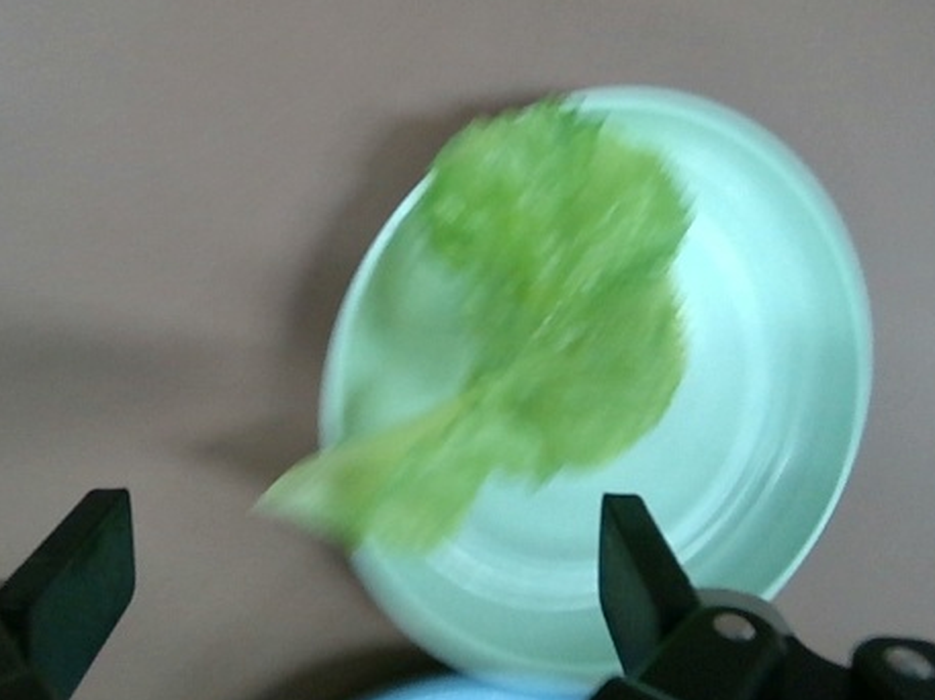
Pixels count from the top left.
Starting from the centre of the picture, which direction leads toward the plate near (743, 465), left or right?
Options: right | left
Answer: right
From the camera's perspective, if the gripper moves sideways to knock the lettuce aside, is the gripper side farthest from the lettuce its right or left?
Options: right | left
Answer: left
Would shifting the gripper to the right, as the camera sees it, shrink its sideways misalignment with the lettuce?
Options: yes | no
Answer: yes
